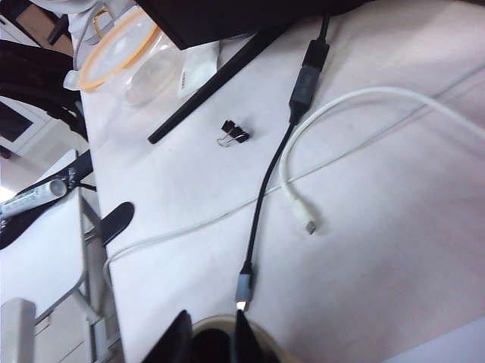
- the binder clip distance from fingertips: 26.5 cm
